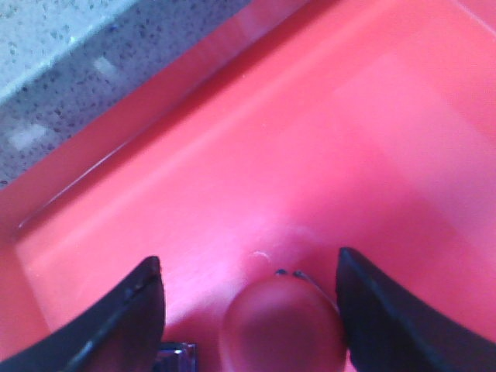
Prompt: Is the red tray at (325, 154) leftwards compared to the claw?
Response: no

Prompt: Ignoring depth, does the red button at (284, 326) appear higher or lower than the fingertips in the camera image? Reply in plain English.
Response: The red button at (284, 326) is lower in the camera image.

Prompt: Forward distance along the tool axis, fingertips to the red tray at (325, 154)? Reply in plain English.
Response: Approximately 3.7 inches.

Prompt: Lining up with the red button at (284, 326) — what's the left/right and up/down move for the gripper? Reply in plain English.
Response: Slide 0.3 inches right and 0.2 inches down.

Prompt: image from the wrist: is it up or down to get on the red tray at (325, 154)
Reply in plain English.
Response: Move up in the image.

